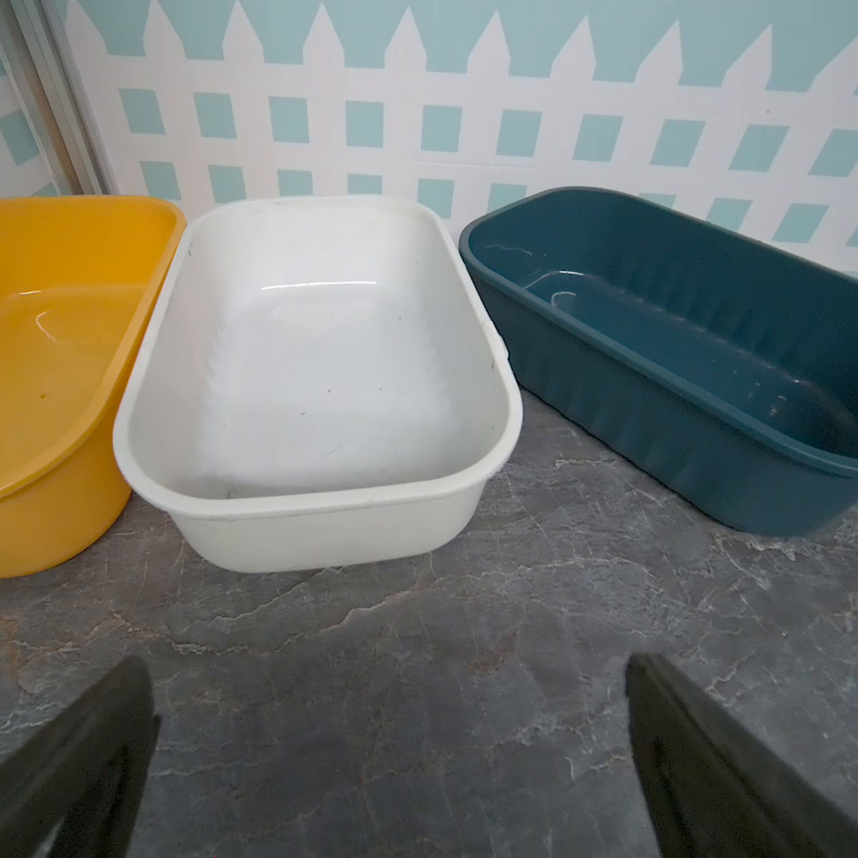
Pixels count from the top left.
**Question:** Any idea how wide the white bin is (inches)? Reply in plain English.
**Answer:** About 6.2 inches.

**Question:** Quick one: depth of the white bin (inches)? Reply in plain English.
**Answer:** Somewhere near 10.9 inches.

